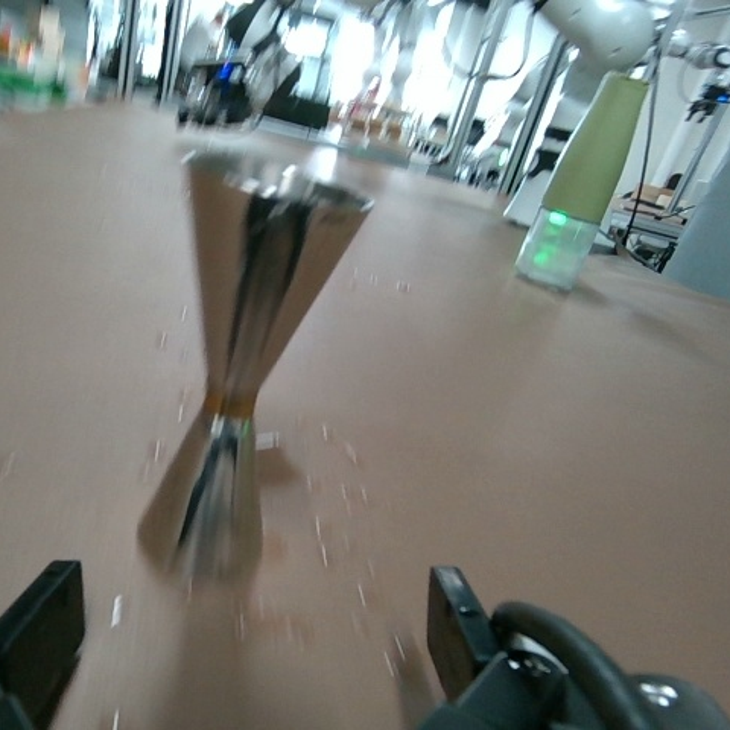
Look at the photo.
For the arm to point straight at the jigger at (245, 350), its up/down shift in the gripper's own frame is 6.8 cm up.
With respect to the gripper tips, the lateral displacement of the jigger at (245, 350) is 0.2 cm to the left.
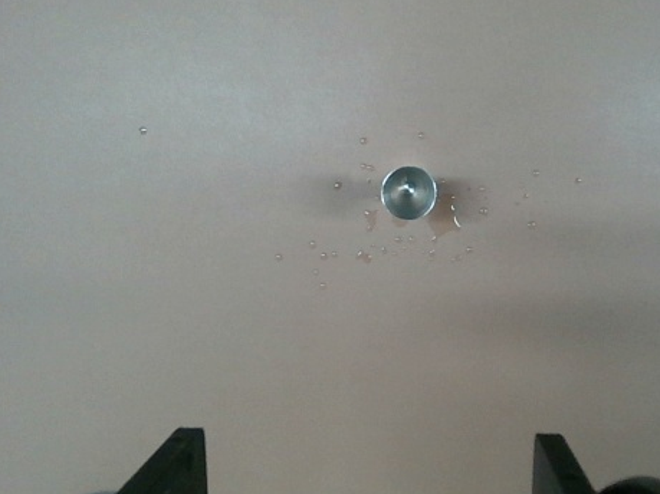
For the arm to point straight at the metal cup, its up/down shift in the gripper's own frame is 8.5 cm up.
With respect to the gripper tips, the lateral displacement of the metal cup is 1.3 cm to the right.
